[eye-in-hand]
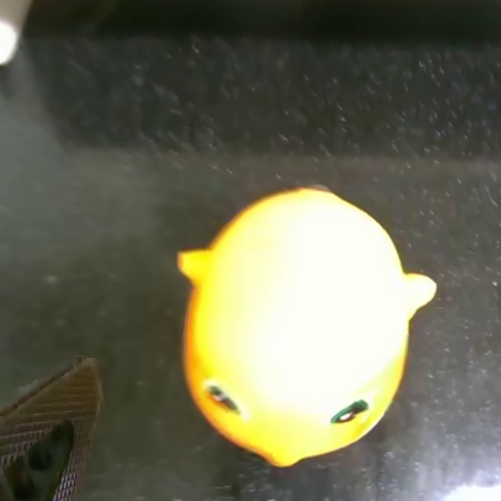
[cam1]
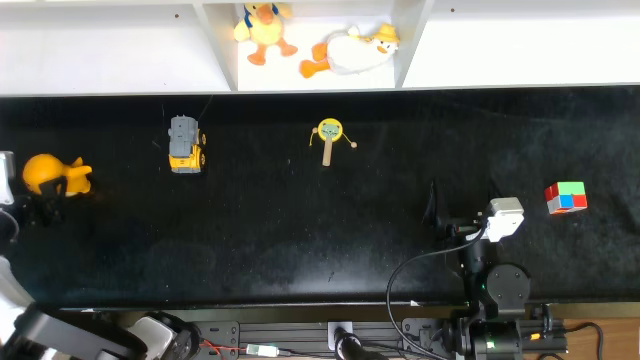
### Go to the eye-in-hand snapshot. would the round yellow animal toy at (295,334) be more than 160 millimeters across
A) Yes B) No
B

